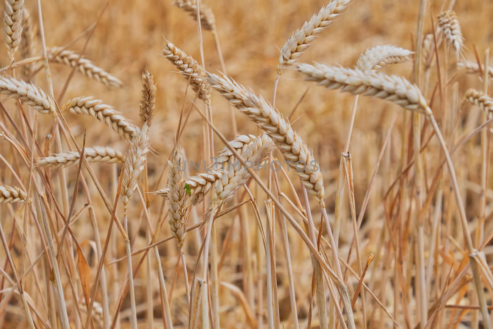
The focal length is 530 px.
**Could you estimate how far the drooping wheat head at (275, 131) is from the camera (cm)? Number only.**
30.1

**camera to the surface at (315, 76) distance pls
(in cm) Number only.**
27.6

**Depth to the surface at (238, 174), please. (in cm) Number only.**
31.6

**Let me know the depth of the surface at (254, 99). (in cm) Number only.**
30.0

